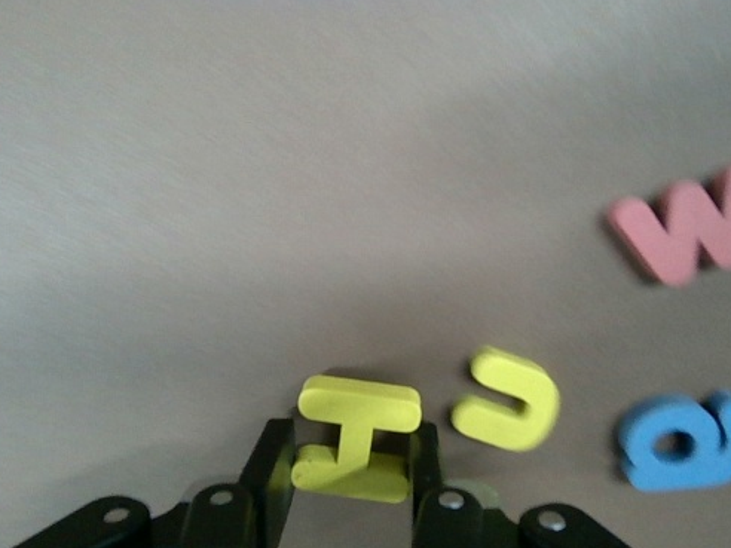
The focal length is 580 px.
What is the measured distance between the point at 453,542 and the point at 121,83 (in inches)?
5.25

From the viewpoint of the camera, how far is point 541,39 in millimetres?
139

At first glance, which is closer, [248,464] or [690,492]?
[248,464]

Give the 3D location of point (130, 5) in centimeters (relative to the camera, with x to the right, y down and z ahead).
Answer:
(-6.0, -6.8, 14.5)

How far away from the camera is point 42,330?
16.4cm

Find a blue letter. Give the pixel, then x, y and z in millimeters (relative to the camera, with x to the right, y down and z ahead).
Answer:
(685, 443), at (87, 46, 153)

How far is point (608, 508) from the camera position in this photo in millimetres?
162

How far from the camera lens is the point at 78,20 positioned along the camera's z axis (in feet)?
0.482

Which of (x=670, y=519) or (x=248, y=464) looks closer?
(x=248, y=464)

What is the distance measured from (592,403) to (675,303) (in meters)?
0.035

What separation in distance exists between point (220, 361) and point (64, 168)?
6.6 cm

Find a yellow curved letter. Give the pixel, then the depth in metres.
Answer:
(540, 406), 0.149 metres

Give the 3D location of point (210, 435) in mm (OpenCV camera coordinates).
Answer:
(-44, 46, 167)

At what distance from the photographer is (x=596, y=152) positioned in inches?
5.66

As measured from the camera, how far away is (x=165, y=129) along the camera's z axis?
0.495 ft

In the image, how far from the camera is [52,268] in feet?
0.527

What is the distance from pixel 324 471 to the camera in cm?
14.9

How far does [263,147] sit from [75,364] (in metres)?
0.082
